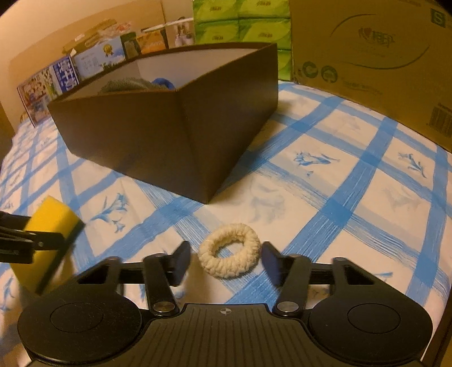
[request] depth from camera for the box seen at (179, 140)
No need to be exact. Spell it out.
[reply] Six inches.
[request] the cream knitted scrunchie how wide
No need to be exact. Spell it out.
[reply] Two inches.
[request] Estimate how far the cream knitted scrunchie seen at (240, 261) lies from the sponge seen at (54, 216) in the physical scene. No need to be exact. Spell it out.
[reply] Eight inches.
